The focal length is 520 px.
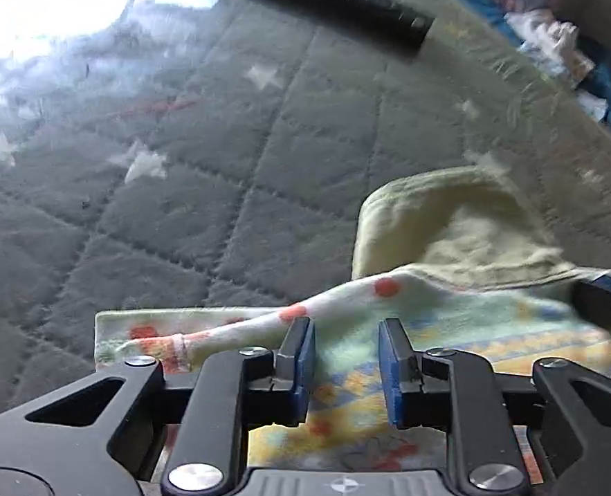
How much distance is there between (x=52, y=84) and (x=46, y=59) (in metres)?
0.026

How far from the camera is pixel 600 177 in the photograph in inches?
12.77

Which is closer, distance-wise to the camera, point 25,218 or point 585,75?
point 25,218

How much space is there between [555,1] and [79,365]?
4.578ft

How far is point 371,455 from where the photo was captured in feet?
0.483

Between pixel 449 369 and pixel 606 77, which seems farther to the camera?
pixel 606 77

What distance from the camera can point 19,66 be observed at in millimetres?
256

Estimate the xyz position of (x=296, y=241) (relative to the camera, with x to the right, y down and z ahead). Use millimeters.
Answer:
(-4, -3, 229)

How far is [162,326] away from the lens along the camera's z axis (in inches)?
6.85

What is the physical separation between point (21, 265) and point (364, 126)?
0.198 m

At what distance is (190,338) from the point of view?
6.57 inches

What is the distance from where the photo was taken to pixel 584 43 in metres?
1.232

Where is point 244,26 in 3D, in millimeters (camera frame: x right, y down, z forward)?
(-44, -150, 328)

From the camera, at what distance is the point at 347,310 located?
0.587 ft

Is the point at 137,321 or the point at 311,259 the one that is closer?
the point at 137,321

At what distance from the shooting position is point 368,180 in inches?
10.41

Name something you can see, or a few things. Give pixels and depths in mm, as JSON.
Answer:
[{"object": "floral patterned garment", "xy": [454, 315], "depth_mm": 192}, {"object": "grey quilted table cover", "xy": [136, 149], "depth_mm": 240}]

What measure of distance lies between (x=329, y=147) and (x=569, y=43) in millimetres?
1046
